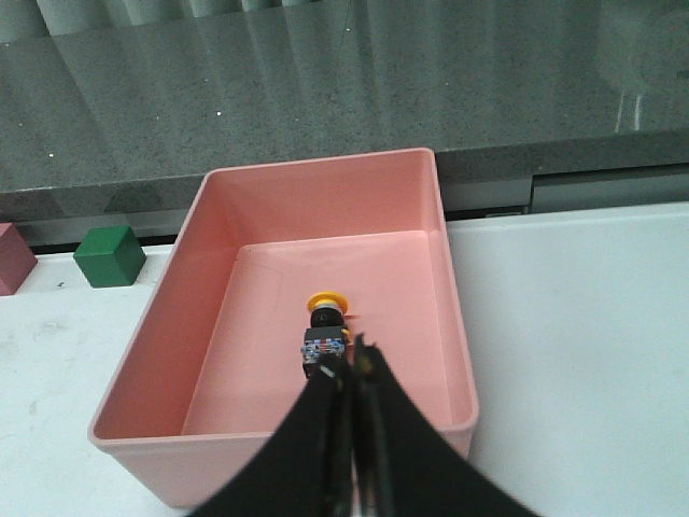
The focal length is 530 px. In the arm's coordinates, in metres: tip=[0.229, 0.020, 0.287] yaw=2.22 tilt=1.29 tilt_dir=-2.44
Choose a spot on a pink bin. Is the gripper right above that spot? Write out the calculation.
Pink bin: pixel (209, 377)
Where the gripper would land: below the picture
Error right in the picture ≈ -0.170 m
Error up in the picture ≈ 0.239 m
Picture right, in the arm's axes = (cos(yaw), sin(yaw)) = (cos(2.22), sin(2.22)) = (-0.605, 0.797)
Picture up, in the arm's axes = (-sin(yaw), cos(yaw)) = (-0.797, -0.605)
Move = error right × picture right + error up × picture up = -0.170 × (-0.605, 0.797) + 0.239 × (-0.797, -0.605) = (-0.088, -0.280) m
Goal = tip + move = (0.229, 0.020) + (-0.088, -0.280) = (0.141, -0.260) m
Distance to move = √((-0.088)² + (-0.280)²) = 0.294 m
Lined up (within 0.02 m)? 0.294 ≥ 0.02, so no
